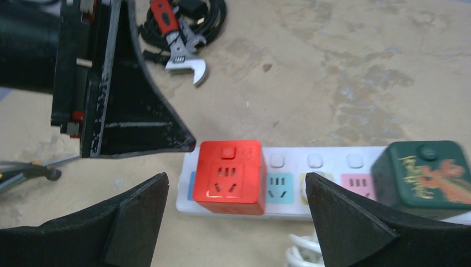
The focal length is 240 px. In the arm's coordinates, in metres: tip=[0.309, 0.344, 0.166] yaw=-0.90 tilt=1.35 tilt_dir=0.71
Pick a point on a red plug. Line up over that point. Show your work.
Red plug: pixel (230, 177)
Where the gripper would land: (251, 207)
Error right in the image ≈ -0.016 m
Error up in the image ≈ 0.024 m
Image right, in the arm's axes = (cos(yaw), sin(yaw)) = (cos(-0.90), sin(-0.90)) = (0.622, -0.783)
Image up, in the arm's axes = (-sin(yaw), cos(yaw)) = (0.783, 0.622)
Move = error right × image right + error up × image up = -0.016 × (0.622, -0.783) + 0.024 × (0.783, 0.622) = (0.009, 0.027) m
Goal = tip + move = (0.309, 0.344) + (0.009, 0.027) = (0.318, 0.371) m
Length of the move = √(0.009² + 0.027²) = 0.028 m
Lined up to begin with (within 0.02 m)? 0.028 ≥ 0.02, so no
